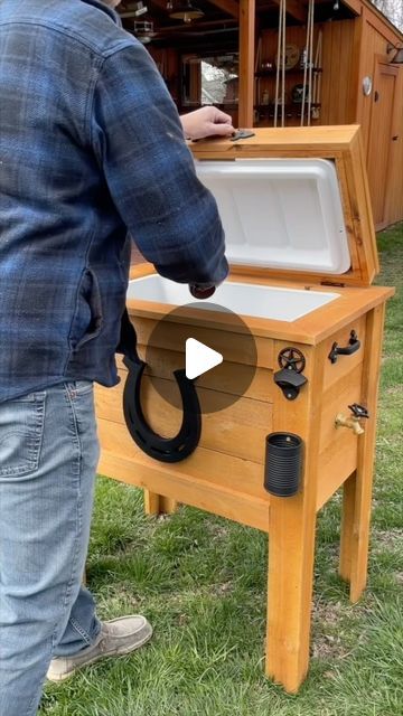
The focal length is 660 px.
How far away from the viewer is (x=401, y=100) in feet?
31.7

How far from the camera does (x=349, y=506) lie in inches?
75.0

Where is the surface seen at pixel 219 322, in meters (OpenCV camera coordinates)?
(0.04, -0.08, 1.44)

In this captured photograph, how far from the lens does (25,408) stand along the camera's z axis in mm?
1046

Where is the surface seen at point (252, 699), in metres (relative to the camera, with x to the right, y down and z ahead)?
(0.12, 0.83, 1.59)

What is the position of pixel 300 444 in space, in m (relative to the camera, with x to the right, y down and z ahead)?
(0.21, 0.18, 1.38)

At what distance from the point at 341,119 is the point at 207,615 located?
6.89 m

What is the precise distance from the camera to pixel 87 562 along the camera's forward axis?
216 cm

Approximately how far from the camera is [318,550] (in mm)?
2205

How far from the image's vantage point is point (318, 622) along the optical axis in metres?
1.88

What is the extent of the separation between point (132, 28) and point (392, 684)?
665 cm

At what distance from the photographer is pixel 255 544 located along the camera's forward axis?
2.21 meters

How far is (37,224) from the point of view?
0.99 meters

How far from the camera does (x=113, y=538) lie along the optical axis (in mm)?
2273

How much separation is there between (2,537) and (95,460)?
0.66ft

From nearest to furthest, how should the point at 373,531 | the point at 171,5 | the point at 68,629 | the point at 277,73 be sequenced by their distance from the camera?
the point at 68,629, the point at 373,531, the point at 171,5, the point at 277,73

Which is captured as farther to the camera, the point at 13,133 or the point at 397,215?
the point at 397,215

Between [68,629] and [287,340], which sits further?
[68,629]

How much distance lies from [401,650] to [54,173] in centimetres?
146

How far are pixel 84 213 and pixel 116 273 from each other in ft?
0.41

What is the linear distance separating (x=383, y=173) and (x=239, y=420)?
8.75 m

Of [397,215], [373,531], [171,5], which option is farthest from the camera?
[397,215]

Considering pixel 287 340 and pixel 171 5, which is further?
pixel 171 5
